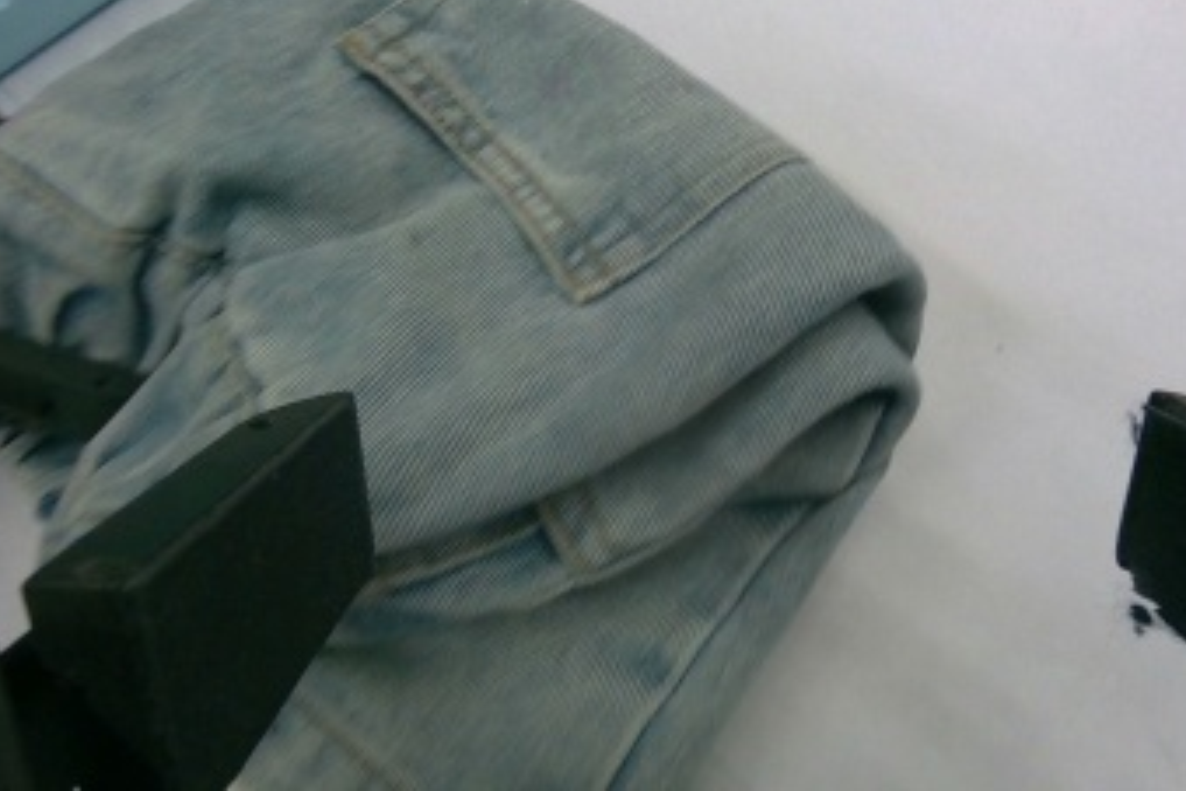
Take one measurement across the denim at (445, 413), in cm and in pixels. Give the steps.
Physical size ≈ 18.2 cm
Opposite edges: (16, 116), (773, 640)
Apparent size = √((773 − 16)² + (640 − 116)²) = 921 px
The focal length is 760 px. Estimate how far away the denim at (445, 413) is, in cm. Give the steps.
Distance = focal length × physical size ÷ apparent size = 760 × 18.2 ÷ 921 = 15.0 cm
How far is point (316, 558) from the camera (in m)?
0.078
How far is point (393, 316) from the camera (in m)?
0.136
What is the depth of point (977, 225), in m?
0.199
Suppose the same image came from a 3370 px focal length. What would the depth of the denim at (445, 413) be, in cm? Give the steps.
Distance = focal length × physical size ÷ apparent size = 3370 × 18.2 ÷ 921 = 66.6 cm
